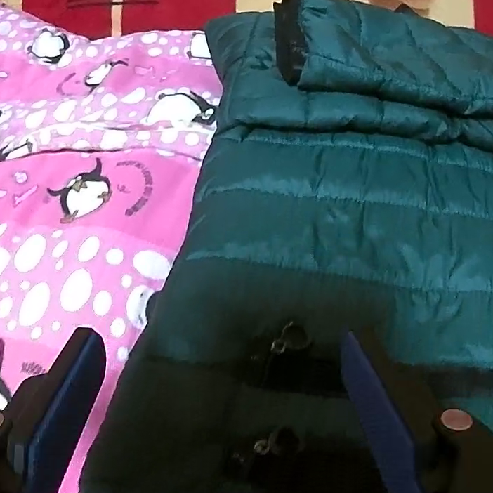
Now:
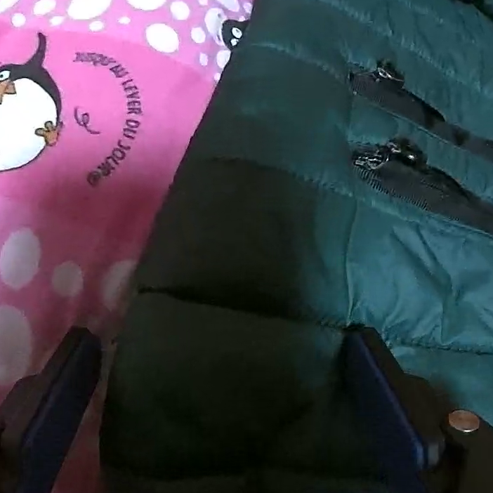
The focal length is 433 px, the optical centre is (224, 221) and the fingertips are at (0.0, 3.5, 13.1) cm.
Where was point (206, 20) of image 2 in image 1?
[128, 306]
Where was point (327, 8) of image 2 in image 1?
[241, 265]
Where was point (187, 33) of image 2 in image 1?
[106, 330]
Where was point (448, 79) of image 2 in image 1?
[394, 291]
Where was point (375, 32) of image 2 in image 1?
[295, 273]
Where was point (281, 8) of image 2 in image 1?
[191, 287]
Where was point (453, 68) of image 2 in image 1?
[403, 271]
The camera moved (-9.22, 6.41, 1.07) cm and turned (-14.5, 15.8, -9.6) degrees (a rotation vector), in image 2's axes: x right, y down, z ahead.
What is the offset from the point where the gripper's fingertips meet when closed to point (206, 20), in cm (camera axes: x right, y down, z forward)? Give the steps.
In image 1: (128, 306)
Lens distortion: large, but it has little effect on this depth
Corrected for the turn = (128, 306) rotated by (14.5, -15.8, 9.6) degrees = (-12, 169)
Shift in x = -12 - 206 = -218 px
Pixels from centre = -12 - 224 = -236 px
Depth = (focal length * move right - pixels from centre * move ahead) / shift = (433 * (-9.22) - (-236) * 1.07) / (-218) = (-3992.26 - (-252.52)) / (-218) = -3739.74 / (-218) = 17.2 cm
Right of the camera ≈ -0.8 cm
Down from the camera ≈ -8.7 cm
From the fingertips = (right, down, depth) - fingertips = (-0.8, -8.7, 17.2) - (0.0, 3.5, 13.1) = (-0.8, -12.2, 4.1) cm
Between the fingers? no
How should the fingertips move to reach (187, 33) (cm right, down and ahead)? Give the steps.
In image 1: (106, 330)
Lens distortion: large, but it has little effect on this depth
Corrected for the turn = (106, 330) rotated by (14.5, -15.8, 9.6) degrees = (-41, 191)
Shift in x = -41 - 187 = -228 px
Pixels from centre = -41 - 224 = -265 px
Depth = (focal length * move right - pixels from centre * move ahead) / shift = (433 * (-9.22) - (-265) * 1.07) / (-228) = (-3992.26 - (-283.55)) / (-228) = -3708.71 / (-228) = 16.3 cm
Right of the camera ≈ -1.5 cm
Down from the camera ≈ -7.6 cm
From the fingertips = (right, down, depth) - fingertips = (-1.5, -7.6, 16.3) - (0.0, 3.5, 13.1) = (-1.5, -11.1, 3.2) cm
Between the fingers? no
